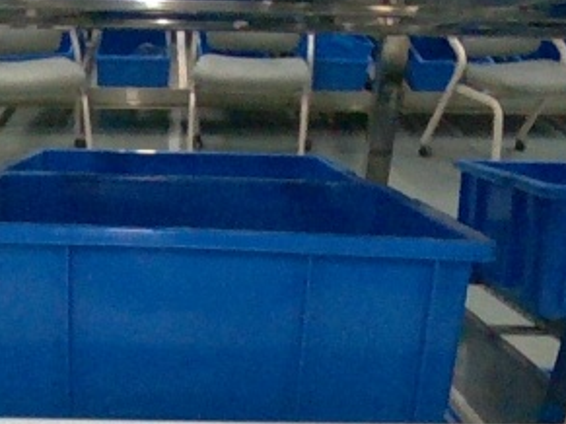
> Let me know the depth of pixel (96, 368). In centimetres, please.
About 62.7 cm.
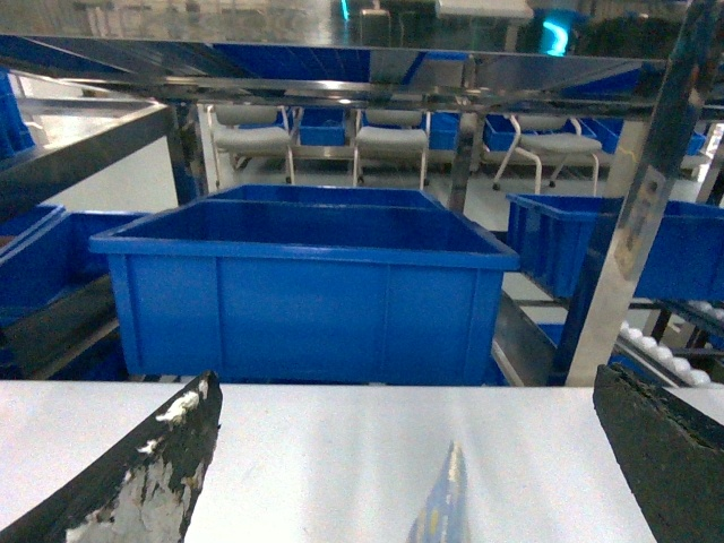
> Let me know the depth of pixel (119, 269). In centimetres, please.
About 50.5 cm.
